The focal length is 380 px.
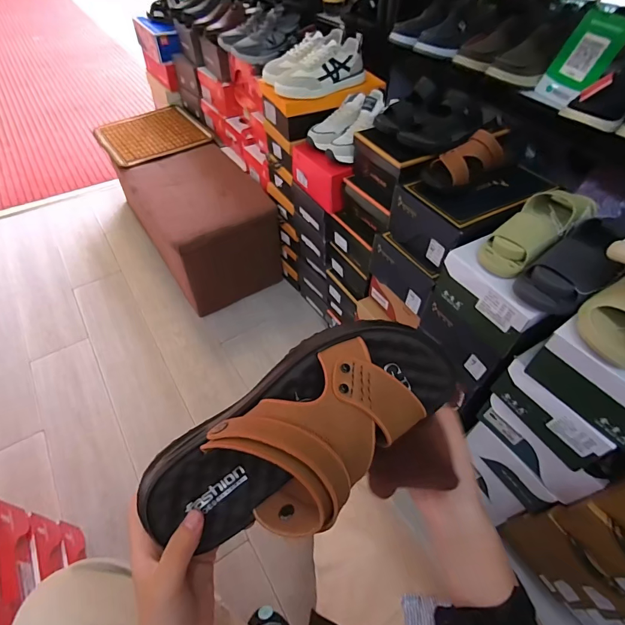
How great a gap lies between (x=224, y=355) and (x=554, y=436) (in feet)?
3.444

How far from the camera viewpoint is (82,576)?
46.8 centimetres

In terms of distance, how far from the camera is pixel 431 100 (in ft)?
2.885

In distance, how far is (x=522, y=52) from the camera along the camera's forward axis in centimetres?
86.5

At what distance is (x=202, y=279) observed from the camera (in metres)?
1.382

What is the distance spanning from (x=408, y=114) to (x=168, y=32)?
4.495 feet

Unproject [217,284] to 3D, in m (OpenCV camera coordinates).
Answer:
(-0.365, -0.109, 1.435)

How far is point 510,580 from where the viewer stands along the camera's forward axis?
1.081 ft

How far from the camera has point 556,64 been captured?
829mm

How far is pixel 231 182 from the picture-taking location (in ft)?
4.854

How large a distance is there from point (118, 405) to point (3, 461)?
34.2 cm

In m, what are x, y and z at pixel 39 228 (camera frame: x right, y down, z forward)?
(-1.335, -0.409, 1.839)

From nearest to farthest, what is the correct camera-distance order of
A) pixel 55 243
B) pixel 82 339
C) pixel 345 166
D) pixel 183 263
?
pixel 345 166 < pixel 183 263 < pixel 82 339 < pixel 55 243

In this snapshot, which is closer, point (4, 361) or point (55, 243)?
point (4, 361)

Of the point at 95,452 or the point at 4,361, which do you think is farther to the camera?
the point at 4,361

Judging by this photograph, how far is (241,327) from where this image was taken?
1.489 metres

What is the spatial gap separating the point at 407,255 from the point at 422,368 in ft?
1.980

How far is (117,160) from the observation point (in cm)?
153.2

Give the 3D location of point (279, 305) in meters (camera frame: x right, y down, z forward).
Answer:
(-0.138, -0.029, 1.557)

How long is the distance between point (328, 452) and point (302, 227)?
113.1cm

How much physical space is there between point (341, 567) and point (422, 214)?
25.81 inches

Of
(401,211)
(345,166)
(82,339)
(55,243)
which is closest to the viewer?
(401,211)

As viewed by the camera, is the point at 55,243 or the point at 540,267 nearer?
the point at 540,267
